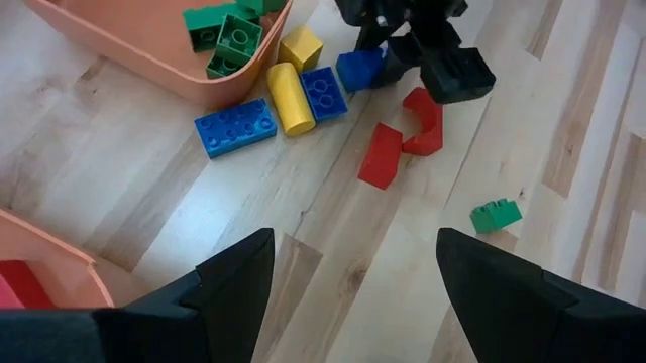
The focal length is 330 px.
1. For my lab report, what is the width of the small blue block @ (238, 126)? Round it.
4 centimetres.
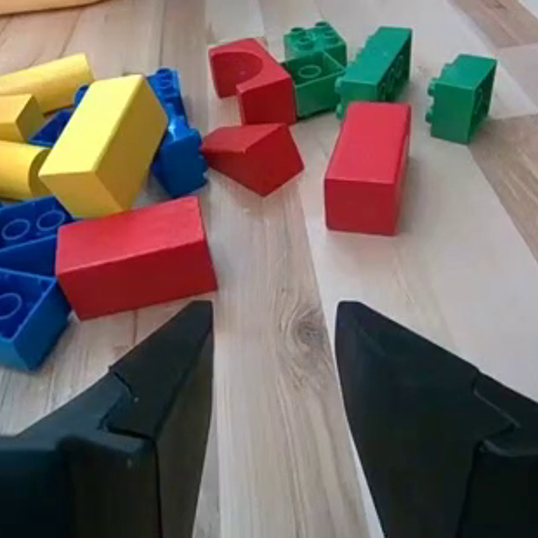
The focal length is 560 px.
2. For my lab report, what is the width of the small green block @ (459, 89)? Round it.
3 centimetres.
